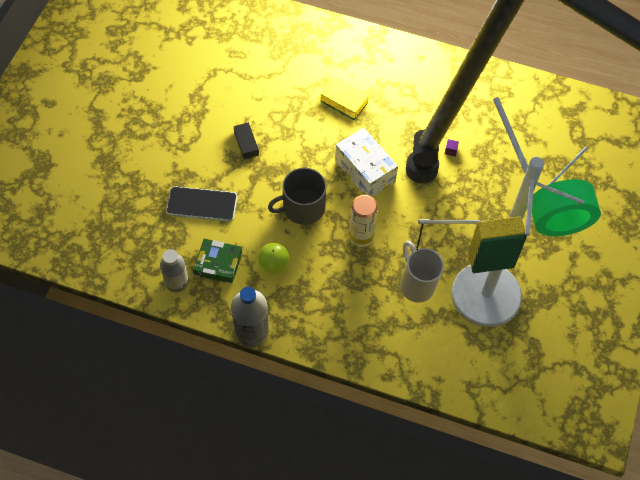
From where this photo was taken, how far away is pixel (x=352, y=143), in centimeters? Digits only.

215

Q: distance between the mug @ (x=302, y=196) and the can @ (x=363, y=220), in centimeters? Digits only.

21

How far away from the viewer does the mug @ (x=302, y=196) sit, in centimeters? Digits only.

216

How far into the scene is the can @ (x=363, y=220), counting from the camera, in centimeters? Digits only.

200

